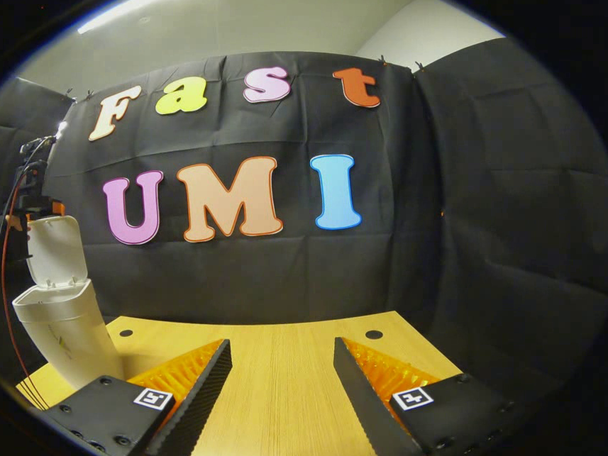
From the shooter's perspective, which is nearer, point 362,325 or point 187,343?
point 187,343

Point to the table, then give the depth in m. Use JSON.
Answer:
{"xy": [280, 407], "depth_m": 0.330}

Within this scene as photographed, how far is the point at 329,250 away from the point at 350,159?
1.287 ft

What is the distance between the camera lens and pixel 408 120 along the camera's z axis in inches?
34.88

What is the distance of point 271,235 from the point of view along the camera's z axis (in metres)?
0.789

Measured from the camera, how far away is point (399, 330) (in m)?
0.663

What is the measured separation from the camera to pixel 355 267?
0.824 metres

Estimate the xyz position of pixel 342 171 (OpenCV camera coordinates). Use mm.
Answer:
(141, -234, 826)

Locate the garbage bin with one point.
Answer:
[67,329]

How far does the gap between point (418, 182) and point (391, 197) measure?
0.558ft

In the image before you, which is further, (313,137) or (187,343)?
(313,137)

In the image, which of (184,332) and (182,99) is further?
(182,99)

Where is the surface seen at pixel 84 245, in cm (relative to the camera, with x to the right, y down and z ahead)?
(-91.1, 3.5, 64.6)

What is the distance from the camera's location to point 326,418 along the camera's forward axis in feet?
0.966

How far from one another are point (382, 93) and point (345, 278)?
37.73 inches

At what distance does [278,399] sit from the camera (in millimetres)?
358

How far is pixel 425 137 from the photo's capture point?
904 millimetres

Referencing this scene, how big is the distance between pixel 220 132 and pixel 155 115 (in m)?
0.336

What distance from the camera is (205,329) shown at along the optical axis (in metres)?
0.695
